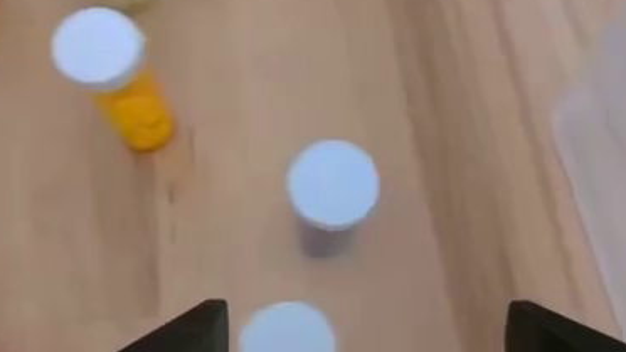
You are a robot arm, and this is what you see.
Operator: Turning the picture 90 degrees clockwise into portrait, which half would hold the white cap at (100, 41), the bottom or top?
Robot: top
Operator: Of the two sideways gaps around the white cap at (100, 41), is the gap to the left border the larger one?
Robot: no
